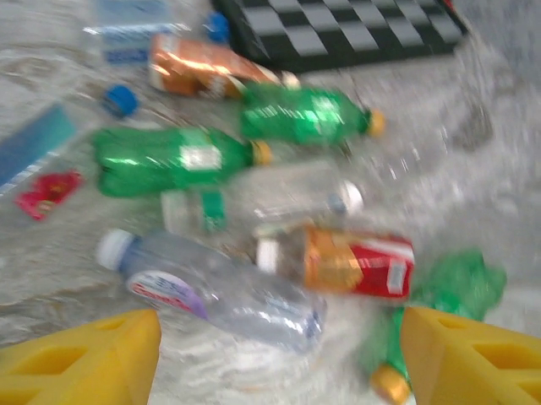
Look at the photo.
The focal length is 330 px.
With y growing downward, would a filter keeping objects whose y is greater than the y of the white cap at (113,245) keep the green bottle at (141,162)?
no
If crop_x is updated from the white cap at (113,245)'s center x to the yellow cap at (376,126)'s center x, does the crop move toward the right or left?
right
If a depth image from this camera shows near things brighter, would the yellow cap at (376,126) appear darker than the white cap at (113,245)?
yes
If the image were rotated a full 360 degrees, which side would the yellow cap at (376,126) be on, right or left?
right
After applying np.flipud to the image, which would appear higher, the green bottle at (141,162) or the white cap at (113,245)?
the white cap
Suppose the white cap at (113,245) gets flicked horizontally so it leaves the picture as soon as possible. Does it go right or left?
left
